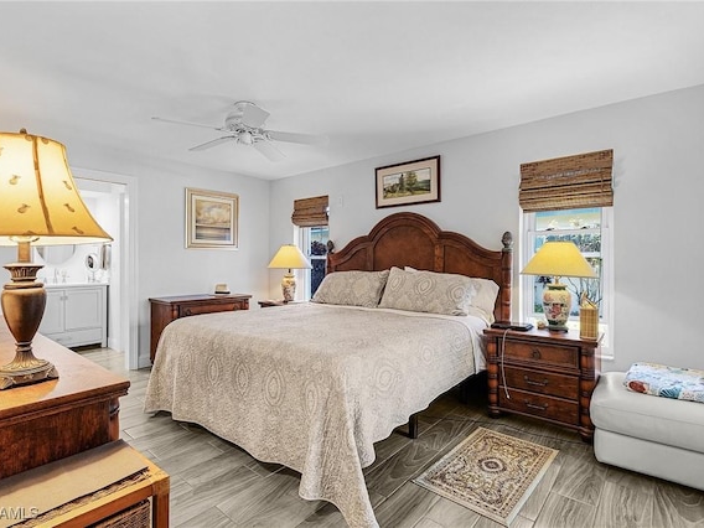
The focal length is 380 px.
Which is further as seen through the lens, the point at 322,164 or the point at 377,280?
the point at 322,164

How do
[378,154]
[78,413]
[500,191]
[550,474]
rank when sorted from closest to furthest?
[78,413] < [550,474] < [500,191] < [378,154]

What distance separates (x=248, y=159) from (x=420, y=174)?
2.07 meters

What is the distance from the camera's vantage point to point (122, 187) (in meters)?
4.30

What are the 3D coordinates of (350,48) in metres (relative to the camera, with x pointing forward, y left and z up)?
(2.23, 0.01, 1.26)

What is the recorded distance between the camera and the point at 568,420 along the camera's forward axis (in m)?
2.66

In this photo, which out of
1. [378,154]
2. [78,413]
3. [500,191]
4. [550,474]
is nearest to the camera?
[78,413]

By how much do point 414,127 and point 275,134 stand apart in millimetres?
1338

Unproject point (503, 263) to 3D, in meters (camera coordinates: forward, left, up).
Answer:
(3.47, -1.38, 0.01)

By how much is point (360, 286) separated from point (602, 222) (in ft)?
7.22

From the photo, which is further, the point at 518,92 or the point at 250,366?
the point at 518,92

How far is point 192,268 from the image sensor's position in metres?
4.89

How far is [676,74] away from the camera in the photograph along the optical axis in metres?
2.55

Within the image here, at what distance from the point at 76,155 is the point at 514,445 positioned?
4687 millimetres

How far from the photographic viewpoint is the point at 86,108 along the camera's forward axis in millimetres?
3071

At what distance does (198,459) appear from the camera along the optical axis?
237 cm

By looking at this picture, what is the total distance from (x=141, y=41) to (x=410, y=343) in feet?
7.65

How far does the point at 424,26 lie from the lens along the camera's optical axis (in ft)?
6.64

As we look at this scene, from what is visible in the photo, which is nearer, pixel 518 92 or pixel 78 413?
pixel 78 413

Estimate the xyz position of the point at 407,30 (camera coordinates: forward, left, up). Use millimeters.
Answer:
(2060, -298, 1264)

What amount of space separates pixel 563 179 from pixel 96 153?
14.9ft

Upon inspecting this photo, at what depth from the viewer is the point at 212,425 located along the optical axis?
8.04ft

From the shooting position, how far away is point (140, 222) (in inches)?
172
